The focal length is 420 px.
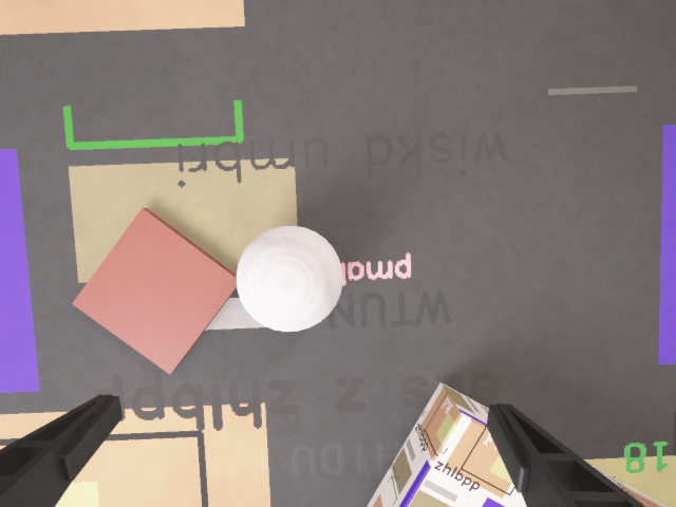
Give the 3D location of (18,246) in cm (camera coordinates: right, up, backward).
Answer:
(-13.4, 0.3, -17.6)

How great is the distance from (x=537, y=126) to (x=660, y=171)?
0.185 feet

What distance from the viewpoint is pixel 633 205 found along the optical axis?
0.585ft

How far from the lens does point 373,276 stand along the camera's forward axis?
179 mm

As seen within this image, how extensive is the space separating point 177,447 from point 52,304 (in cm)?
8.2

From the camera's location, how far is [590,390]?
184 mm

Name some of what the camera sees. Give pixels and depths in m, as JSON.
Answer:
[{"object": "tile", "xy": [156, 290], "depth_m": 0.174}, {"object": "ball", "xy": [289, 278], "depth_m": 0.139}]

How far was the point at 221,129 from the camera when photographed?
6.83 inches

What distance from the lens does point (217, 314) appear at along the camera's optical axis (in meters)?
0.179

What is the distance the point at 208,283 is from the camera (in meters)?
0.174

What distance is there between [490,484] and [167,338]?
13.9 centimetres

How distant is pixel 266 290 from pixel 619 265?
0.151 metres

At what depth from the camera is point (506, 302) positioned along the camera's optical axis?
0.181 metres

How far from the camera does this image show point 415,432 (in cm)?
17.9

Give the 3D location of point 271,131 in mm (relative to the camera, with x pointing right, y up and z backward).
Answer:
(-27, 51, -174)
